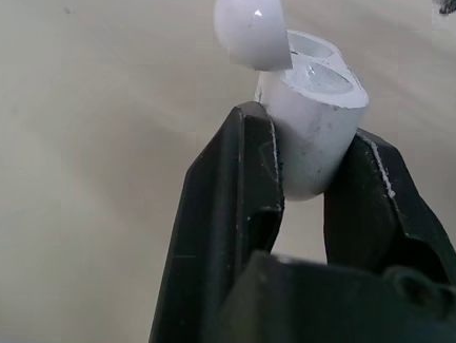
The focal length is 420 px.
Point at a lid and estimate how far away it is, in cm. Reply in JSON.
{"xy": [250, 25], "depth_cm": 7.4}
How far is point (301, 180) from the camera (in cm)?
8.2
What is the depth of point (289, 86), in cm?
7.7
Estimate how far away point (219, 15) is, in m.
0.076
